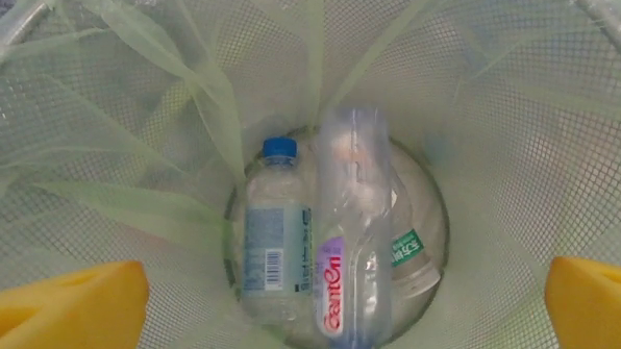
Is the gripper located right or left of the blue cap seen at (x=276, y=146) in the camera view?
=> right
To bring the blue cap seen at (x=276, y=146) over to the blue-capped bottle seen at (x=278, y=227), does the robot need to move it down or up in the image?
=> down
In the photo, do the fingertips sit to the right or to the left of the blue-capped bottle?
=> right
